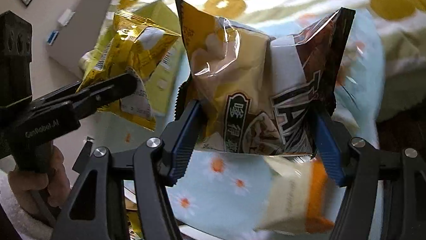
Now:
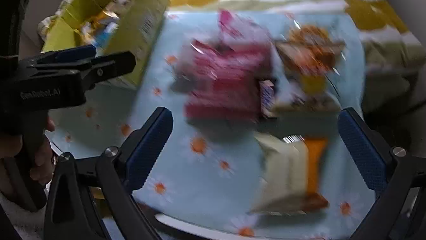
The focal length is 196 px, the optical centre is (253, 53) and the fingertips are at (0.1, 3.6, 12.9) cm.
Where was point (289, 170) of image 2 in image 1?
[290, 194]
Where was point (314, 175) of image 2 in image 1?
[316, 200]
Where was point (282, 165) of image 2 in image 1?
[284, 188]
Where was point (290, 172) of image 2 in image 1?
[291, 196]
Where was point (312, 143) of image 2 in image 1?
[320, 165]
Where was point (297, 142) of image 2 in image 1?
[305, 164]
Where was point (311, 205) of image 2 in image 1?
[314, 227]
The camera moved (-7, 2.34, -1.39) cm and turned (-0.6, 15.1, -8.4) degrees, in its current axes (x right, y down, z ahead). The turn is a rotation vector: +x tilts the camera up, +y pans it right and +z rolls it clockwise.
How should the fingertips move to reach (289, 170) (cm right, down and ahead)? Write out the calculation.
In image 1: (290, 194)
Lens distortion: noticeable, but triangulation still works here
Corrected for the turn = (290, 194) rotated by (0.6, -15.1, 8.4) degrees = (217, 191)
Shift in x = 217 − 289 = -72 px
Pixels from centre = 217 − 253 = -36 px
Depth = (focal length × move right − pixels from centre × move ahead) ÷ shift = (196 × (-7) − (-36) × (-1.39)) ÷ (-72) = (-1372 − 50.04) ÷ (-72) = -1422.04 ÷ (-72) = 19.8 cm
Right of the camera ≈ 4.2 cm
Down from the camera ≈ 13.7 cm
From the fingertips = (right, down, depth) − fingertips = (4.2, 13.7, 19.8) − (0.1, 3.6, 12.9) = (4.1, 10.1, 6.9) cm
Between the fingers? no
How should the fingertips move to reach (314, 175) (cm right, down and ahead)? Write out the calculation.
In image 1: (316, 200)
Lens distortion: noticeable, but triangulation still works here
Corrected for the turn = (316, 200) rotated by (0.6, -15.1, 8.4) degrees = (241, 196)
Shift in x = 241 − 314 = -73 px
Pixels from centre = 241 − 253 = -12 px
Depth = (focal length × move right − pixels from centre × move ahead) ÷ shift = (196 × (-7) − (-12) × (-1.39)) ÷ (-73) = (-1372 − 16.68) ÷ (-73) = -1388.68 ÷ (-73) = 19.0 cm
Right of the camera ≈ 7.2 cm
Down from the camera ≈ 14.4 cm
From the fingertips = (right, down, depth) − fingertips = (7.2, 14.4, 19.0) − (0.1, 3.6, 12.9) = (7.1, 10.8, 6.1) cm
Between the fingers? no
